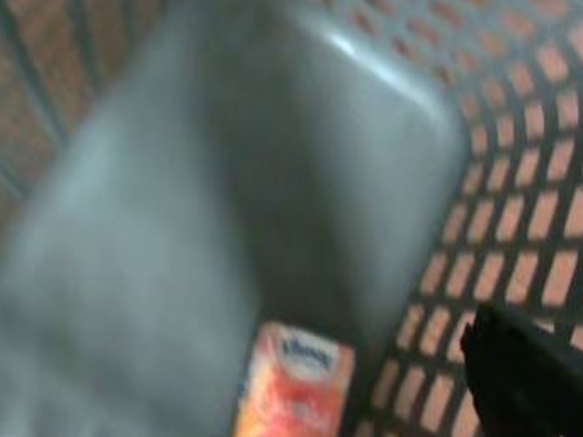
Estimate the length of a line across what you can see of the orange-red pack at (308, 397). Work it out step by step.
Actual size ≈ 5.6 cm
Opposite edges: (245, 381), (344, 406)
Size in pixels = √((344 − 245)² + (406 − 381)²) = 102 px
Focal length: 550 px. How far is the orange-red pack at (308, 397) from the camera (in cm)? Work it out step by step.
Depth = focal length × actual size ÷ size in pixels = 550 × 5.6 ÷ 102 = 30.2 cm
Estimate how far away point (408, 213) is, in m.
0.371
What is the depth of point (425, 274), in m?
0.352
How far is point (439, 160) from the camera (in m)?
0.384
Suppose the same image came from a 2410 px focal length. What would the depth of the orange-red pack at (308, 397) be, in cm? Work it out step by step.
Depth = focal length × actual size ÷ size in pixels = 2410 × 5.6 ÷ 102 = 132.3 cm
